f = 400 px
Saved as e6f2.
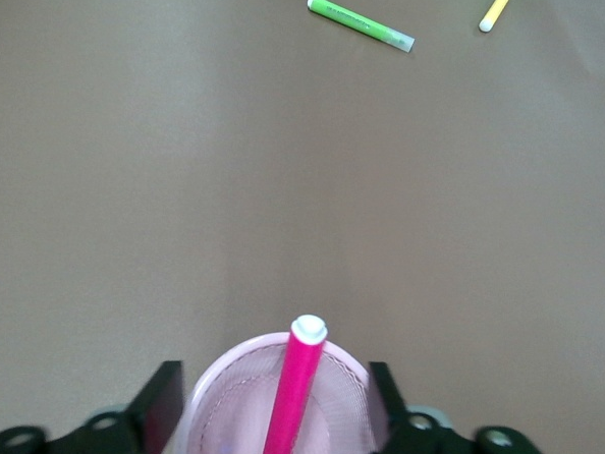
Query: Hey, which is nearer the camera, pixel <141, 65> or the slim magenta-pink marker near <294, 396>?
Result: The slim magenta-pink marker near <294, 396>
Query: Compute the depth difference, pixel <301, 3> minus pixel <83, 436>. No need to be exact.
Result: 36 cm
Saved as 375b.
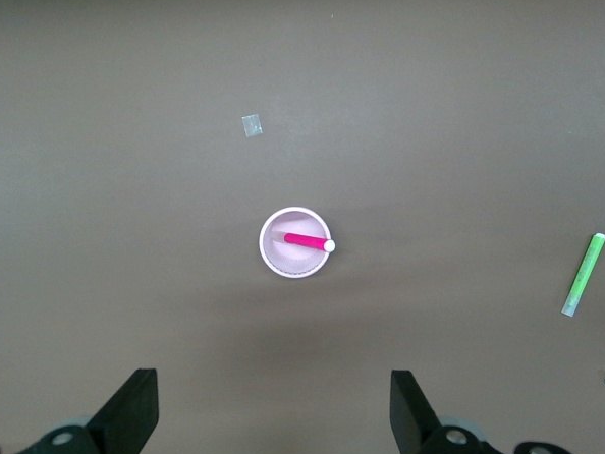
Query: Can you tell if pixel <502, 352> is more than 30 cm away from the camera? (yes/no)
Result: Yes
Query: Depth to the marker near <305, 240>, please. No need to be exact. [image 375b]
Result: 53 cm
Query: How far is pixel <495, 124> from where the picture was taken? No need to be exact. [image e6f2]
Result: 41 cm
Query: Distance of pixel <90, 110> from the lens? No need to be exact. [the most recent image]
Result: 57 cm
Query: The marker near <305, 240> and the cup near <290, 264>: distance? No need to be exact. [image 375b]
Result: 5 cm
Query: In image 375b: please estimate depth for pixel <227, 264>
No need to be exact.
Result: 59 cm
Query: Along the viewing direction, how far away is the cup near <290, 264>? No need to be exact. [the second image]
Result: 56 cm
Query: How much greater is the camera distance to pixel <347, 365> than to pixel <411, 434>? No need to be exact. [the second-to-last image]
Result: 7 cm
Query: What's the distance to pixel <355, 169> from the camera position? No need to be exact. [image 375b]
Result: 58 cm
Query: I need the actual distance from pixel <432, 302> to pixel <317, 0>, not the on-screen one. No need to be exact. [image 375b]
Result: 47 cm
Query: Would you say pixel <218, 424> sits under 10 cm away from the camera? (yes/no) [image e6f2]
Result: No
